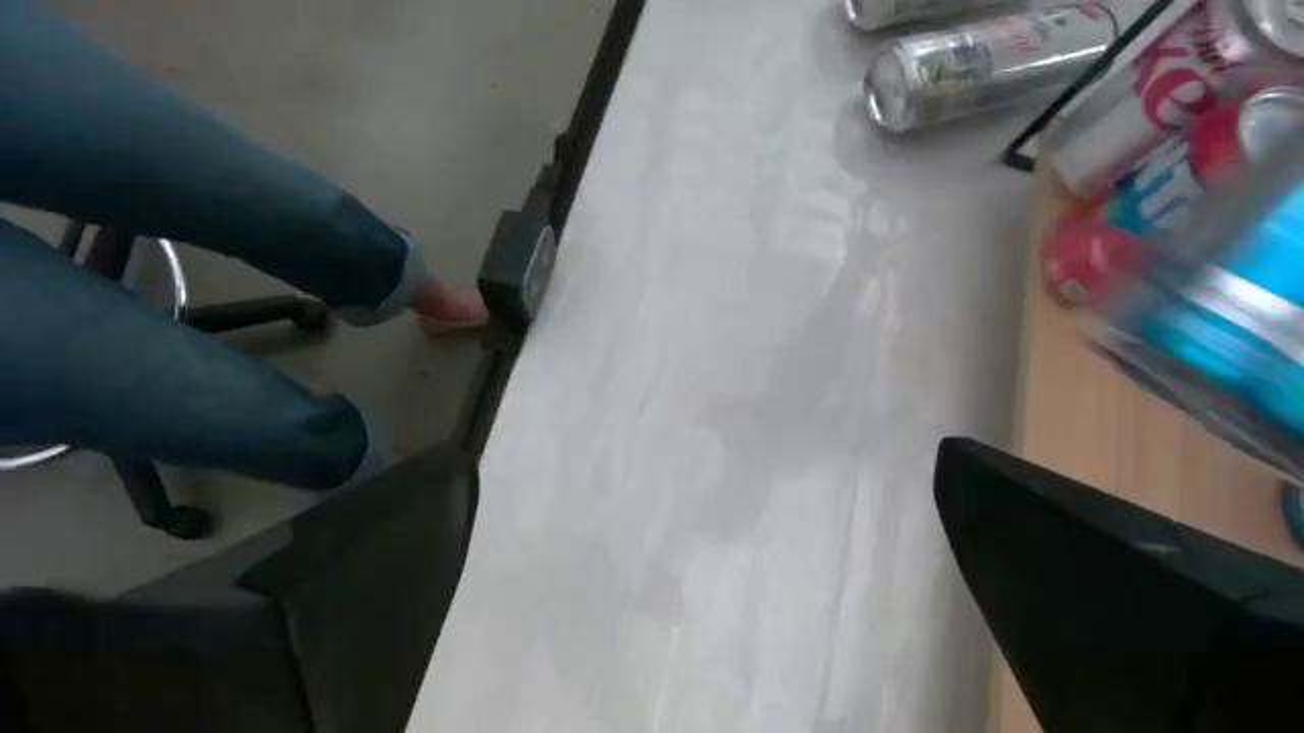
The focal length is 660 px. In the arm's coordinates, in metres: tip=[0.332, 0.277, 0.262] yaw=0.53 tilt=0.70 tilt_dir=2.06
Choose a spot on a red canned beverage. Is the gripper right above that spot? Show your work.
Red canned beverage: at (1229, 51)
Going straight down, the gripper lands at: (650, 564)
Gap right in the picture ≈ 0.251 m
Gap up in the picture ≈ 0.210 m
Picture right, in the arm's axes = (cos(yaw), sin(yaw)) = (cos(0.53), sin(0.53)) = (0.863, 0.506)
Picture up, in the arm's axes = (-sin(yaw), cos(yaw)) = (-0.506, 0.863)
Move = gap right × picture right + gap up × picture up = 0.251 × (0.863, 0.506) + 0.210 × (-0.506, 0.863) = (0.110, 0.308) m
New position = tip + move = (0.332, 0.277) + (0.110, 0.308) = (0.442, 0.585) m
Length of the move = √(0.110² + 0.308²) = 0.327 m
Lined up (within 0.02 m)? 0.327 ≥ 0.02, so no
